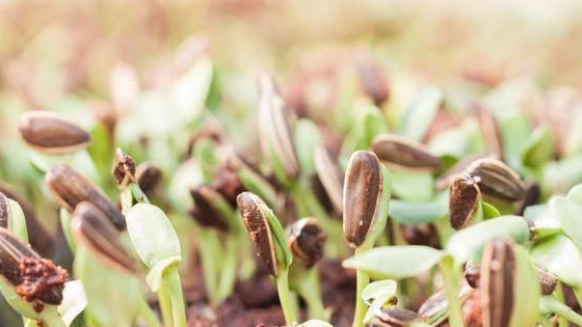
How long do you think the seed husk seen at (276, 128) is? Tell me briefly.
Somewhere around 1.5 centimeters.

What is the distance between the green stem seen at (209, 262) and the seed husk seen at (276, 128), measured point to point? Tell me briefly.
Around 2.3 centimeters, point to point.

